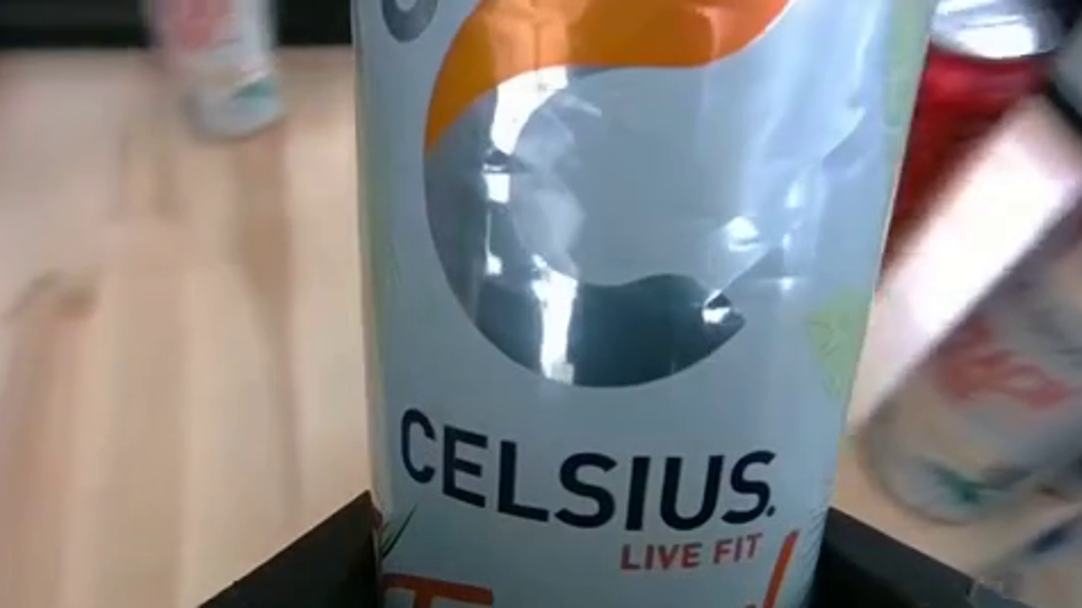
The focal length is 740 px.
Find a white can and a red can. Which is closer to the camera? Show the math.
White can: at (238, 103), depth ≈ 40.8 cm
Red can: at (996, 35), depth ≈ 24.8 cm
Compare the depths: 24.8 < 40.8
Answer: red can
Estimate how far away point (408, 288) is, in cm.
6.8
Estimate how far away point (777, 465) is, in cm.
7.0
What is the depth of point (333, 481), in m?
0.314
